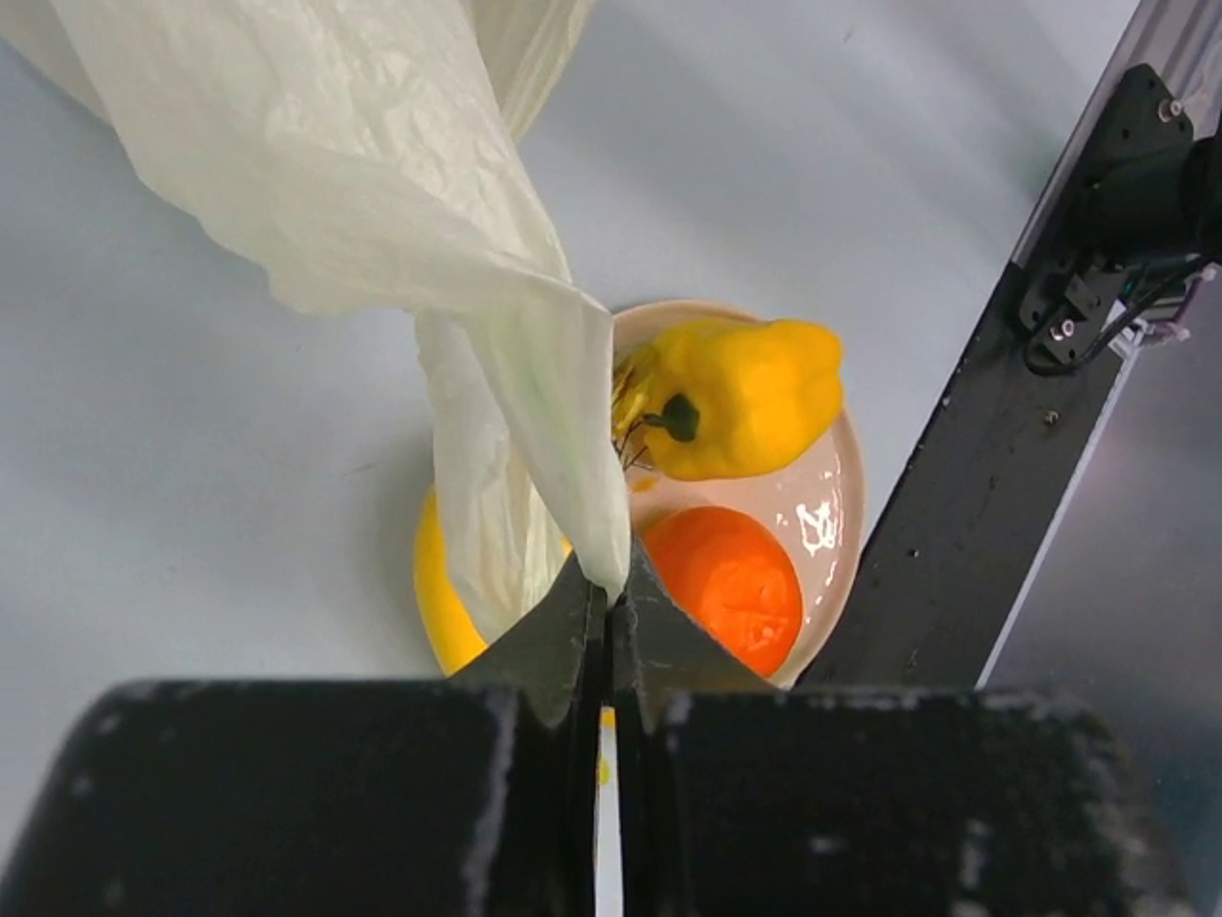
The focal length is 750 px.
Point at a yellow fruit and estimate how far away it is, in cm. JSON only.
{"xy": [736, 396], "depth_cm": 29.5}
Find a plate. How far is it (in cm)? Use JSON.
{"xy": [841, 501], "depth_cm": 40.2}
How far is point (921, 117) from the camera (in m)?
0.414
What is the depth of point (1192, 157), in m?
0.400
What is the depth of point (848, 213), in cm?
39.9
